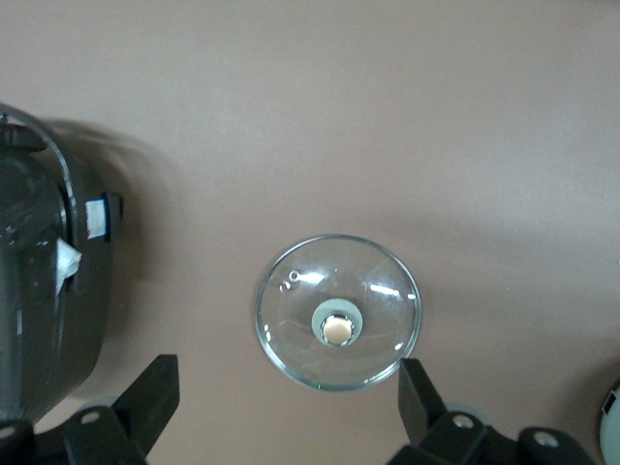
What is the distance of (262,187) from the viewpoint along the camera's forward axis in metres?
0.533

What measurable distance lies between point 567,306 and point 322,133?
437mm

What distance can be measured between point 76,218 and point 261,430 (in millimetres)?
416

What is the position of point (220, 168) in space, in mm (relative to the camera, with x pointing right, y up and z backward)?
(-131, 97, -530)

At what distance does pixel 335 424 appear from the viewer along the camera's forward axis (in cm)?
58.6

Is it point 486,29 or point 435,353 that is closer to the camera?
point 486,29

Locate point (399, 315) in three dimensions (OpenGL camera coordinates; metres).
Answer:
(0.128, -0.116, -0.553)

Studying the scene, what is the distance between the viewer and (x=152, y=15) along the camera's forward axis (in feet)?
1.641

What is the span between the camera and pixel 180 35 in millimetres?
503

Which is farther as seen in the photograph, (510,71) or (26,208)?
(510,71)

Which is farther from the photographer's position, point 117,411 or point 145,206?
point 145,206

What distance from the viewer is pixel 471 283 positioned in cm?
54.5

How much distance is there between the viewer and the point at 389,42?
0.498 meters

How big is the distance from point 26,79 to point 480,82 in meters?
0.623

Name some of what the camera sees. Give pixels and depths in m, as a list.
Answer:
- lid [292, 320]: 0.560 m

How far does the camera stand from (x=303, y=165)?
0.526 metres

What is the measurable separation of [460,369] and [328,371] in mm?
200

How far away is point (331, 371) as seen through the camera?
0.570 meters
